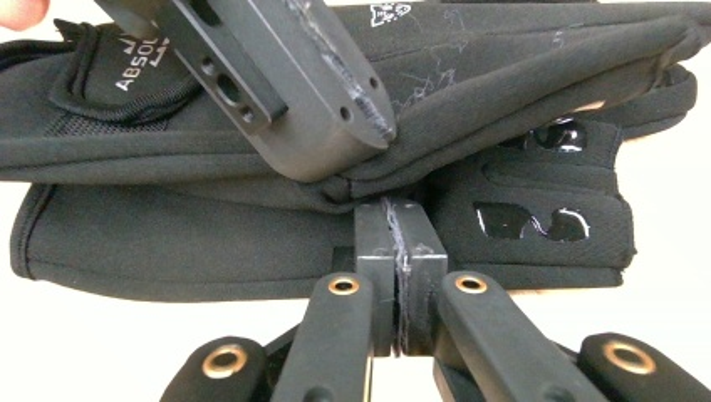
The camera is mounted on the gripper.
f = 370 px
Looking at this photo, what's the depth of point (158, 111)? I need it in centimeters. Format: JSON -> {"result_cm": 14.2}
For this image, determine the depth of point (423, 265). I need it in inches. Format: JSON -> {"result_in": 2.8}
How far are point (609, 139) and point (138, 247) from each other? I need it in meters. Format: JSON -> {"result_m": 0.157}
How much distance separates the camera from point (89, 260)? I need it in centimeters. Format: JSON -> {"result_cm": 11.9}
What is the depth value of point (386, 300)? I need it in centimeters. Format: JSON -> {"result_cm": 7.4}
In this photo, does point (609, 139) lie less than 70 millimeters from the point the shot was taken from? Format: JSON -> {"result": false}
